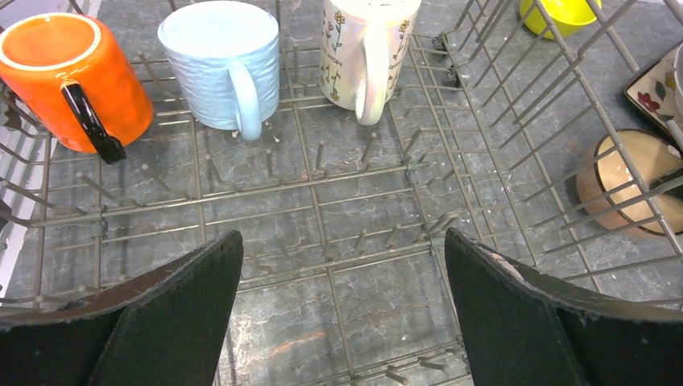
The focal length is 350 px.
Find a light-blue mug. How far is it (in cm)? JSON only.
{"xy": [219, 39], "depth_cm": 28.6}
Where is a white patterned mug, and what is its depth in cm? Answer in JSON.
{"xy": [366, 24], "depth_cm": 28.9}
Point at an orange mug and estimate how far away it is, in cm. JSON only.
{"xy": [67, 71], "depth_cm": 25.3}
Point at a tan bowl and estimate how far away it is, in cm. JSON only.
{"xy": [656, 156], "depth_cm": 40.9}
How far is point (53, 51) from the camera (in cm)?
27.5
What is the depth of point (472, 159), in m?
0.43
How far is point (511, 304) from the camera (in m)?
0.09
